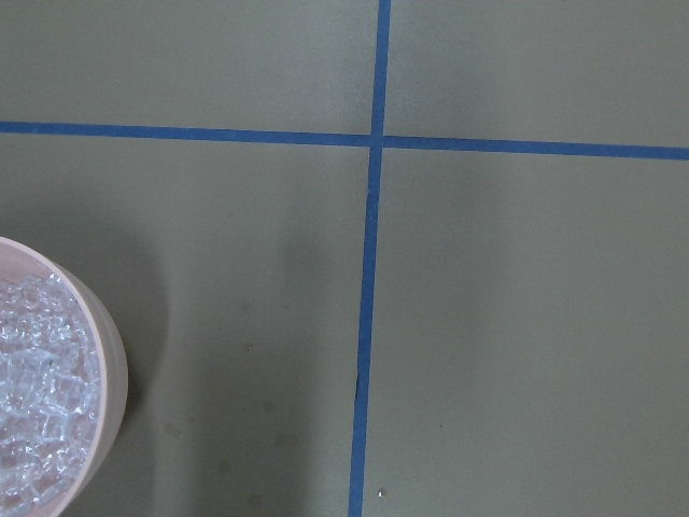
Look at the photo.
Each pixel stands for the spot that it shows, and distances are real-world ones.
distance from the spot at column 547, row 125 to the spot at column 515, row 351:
18.4 centimetres
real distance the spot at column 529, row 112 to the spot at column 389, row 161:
12.1 centimetres
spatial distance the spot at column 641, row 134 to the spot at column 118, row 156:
42.8 centimetres
